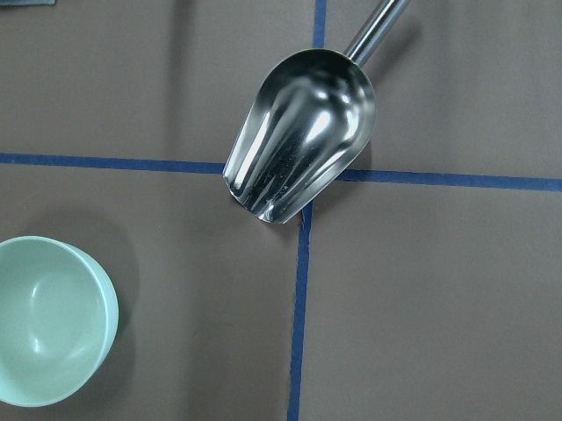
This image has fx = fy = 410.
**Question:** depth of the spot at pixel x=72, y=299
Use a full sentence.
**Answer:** The distance from the camera to the spot at pixel x=72, y=299 is 37.9 cm.

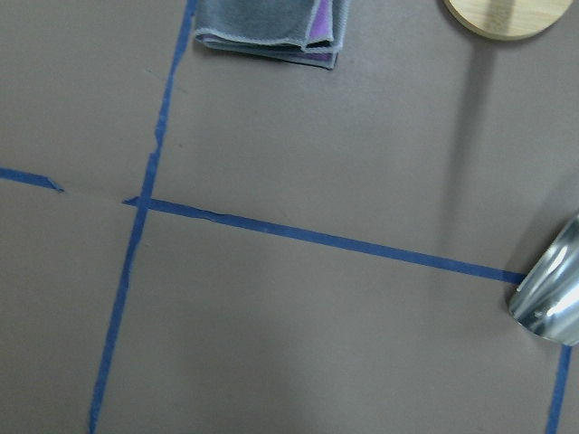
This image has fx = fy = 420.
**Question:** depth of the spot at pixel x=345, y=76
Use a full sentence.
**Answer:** The distance from the camera to the spot at pixel x=345, y=76 is 38.4 cm.

